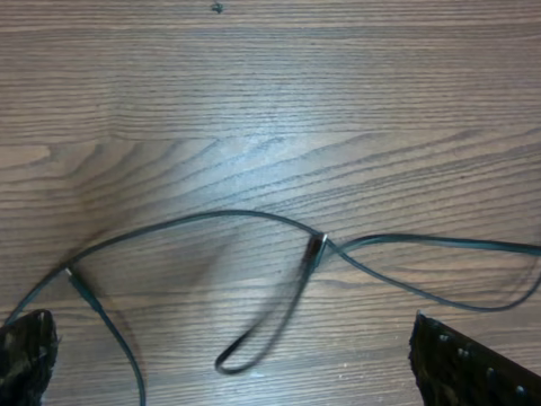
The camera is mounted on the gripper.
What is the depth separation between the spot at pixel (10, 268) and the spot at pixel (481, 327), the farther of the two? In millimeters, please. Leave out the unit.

93

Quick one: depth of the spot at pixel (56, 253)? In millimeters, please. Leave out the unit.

275

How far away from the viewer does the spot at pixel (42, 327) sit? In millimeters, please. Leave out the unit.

83

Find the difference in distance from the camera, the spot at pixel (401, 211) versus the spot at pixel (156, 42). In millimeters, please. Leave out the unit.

51

